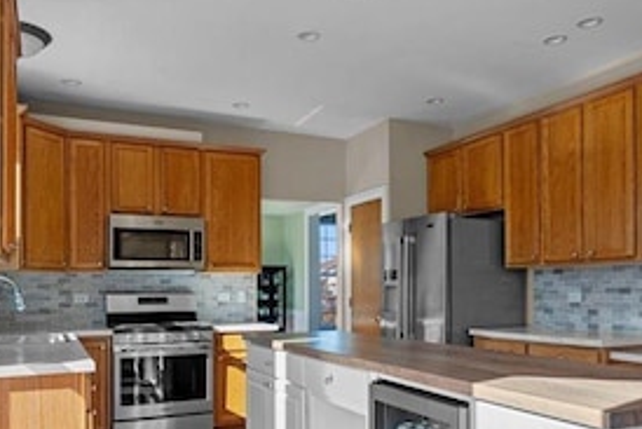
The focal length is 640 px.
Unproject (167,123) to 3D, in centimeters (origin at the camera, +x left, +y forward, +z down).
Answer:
(136, 589, -78)

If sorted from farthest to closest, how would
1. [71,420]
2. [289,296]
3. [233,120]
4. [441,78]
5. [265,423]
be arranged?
[289,296] → [233,120] → [441,78] → [265,423] → [71,420]

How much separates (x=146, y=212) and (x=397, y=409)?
3467 mm

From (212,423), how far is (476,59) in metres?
3.23

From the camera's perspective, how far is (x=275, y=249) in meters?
9.32

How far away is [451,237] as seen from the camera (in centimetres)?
474

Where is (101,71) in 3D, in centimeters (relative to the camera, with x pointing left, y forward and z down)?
(151, 463, -96)

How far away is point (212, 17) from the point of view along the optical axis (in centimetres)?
372

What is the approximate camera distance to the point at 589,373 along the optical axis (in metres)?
1.87

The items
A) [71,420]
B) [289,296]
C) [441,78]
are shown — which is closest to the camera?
[71,420]

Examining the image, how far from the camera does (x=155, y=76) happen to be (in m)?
4.72

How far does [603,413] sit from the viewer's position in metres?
1.33

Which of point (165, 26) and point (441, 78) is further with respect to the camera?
point (441, 78)

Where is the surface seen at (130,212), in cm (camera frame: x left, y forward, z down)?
(149, 509, 1)

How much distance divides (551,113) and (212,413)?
327cm

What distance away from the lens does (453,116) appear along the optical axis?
578cm

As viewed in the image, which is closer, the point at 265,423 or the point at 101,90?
the point at 265,423

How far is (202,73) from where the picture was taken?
464 centimetres

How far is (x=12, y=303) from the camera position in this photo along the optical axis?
489cm

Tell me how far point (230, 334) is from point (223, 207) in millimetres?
1083

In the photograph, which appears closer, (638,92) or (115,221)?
(638,92)

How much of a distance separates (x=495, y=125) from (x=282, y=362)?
3071mm

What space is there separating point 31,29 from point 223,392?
9.28 ft
